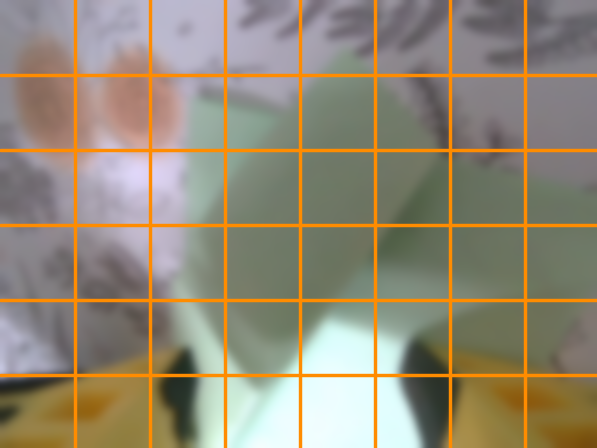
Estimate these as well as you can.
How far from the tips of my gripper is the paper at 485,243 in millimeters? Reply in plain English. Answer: The paper at 485,243 lies roughly 52 millimeters from the fingertips.
